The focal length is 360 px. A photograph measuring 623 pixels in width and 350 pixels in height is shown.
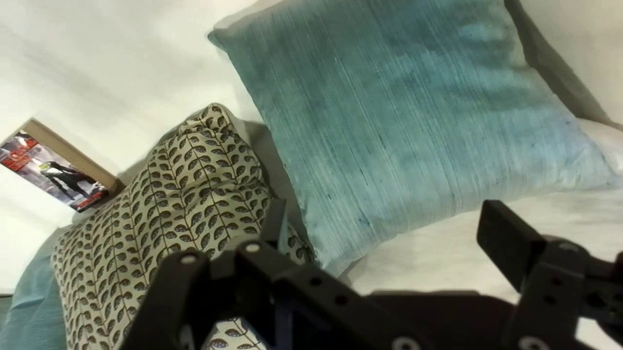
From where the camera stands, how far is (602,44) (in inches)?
15.79

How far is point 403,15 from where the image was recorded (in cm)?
39.5

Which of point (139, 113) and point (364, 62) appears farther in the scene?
point (139, 113)

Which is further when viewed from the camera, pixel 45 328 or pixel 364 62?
pixel 45 328

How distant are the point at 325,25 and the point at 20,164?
0.612m

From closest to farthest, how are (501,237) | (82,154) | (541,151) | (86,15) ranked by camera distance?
(501,237), (541,151), (86,15), (82,154)

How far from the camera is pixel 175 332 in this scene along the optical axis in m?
0.081

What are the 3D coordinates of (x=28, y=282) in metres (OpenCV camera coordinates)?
(-0.583, 0.218, 0.731)

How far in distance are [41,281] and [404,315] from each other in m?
0.865

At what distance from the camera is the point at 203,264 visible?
0.106m

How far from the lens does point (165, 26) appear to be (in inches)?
20.19

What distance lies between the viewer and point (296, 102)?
417mm

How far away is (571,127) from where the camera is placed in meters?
0.379

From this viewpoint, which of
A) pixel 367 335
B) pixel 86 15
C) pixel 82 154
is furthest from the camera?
pixel 82 154

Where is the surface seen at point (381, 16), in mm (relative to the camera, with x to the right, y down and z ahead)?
(75, -179, 399)

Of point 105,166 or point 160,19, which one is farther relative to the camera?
point 105,166

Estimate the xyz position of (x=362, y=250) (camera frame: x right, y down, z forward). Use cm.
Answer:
(5.8, 8.9, 42.8)

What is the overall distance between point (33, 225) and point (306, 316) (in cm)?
92.2

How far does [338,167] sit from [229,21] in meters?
0.282

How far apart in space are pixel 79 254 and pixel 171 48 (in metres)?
0.386

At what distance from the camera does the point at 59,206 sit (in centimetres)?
73.7

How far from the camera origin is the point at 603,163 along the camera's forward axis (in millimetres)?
393
